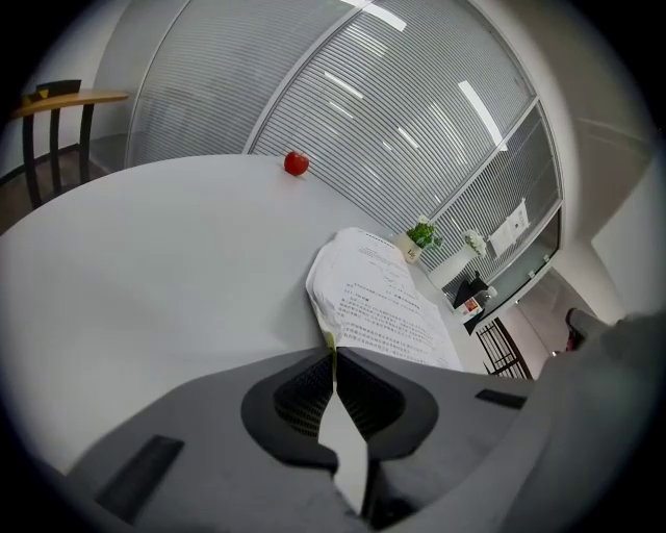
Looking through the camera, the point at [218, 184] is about 0.189 meters away.
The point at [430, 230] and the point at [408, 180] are 0.444 meters apart.
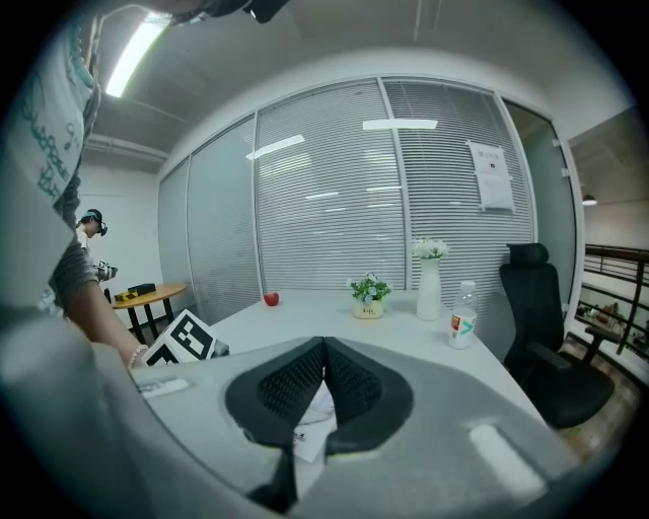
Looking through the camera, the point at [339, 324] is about 0.573 meters away.
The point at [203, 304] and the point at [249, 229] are 1.199 meters apart.
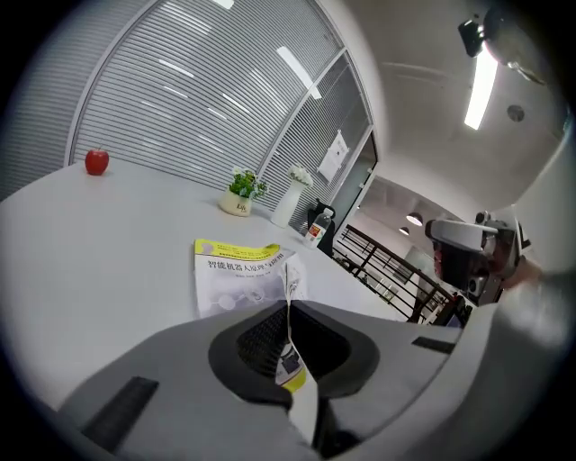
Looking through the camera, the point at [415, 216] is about 2.854 meters away.
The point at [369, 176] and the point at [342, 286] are 2.722 meters apart.
